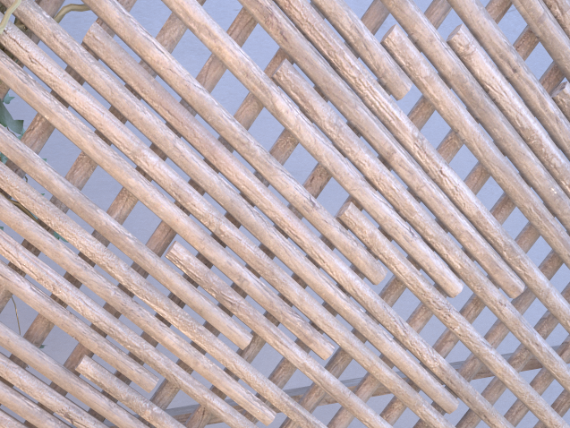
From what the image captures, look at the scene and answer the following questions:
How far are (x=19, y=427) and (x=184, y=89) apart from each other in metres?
0.58

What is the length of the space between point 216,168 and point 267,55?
141 centimetres

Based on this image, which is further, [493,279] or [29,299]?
[493,279]

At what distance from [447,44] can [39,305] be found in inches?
31.2

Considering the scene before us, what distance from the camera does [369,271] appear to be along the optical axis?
1389mm

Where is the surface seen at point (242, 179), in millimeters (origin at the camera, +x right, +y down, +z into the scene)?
(-69, -49, 1323)

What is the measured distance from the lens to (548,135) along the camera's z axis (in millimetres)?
1493

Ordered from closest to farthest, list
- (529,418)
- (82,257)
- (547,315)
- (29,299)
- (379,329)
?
(29,299)
(82,257)
(379,329)
(547,315)
(529,418)

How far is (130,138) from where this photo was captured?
4.18 feet

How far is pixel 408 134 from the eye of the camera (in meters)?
1.41

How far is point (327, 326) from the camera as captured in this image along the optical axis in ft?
4.47

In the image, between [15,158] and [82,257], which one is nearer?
[15,158]

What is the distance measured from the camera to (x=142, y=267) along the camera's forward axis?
1277 millimetres

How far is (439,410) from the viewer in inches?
58.8

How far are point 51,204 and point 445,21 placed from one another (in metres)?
1.86

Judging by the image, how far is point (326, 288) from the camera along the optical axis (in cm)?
136

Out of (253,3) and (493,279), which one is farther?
(493,279)

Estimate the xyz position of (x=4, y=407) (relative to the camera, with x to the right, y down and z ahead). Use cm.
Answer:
(-97, 61, 251)

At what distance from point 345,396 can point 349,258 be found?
9.3 inches

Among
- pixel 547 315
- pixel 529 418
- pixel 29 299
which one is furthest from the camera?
pixel 529 418

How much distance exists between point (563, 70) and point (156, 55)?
2.32 feet

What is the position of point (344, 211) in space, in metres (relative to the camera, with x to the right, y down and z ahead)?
(0.10, 0.00, 1.38)

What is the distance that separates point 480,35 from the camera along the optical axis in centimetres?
146
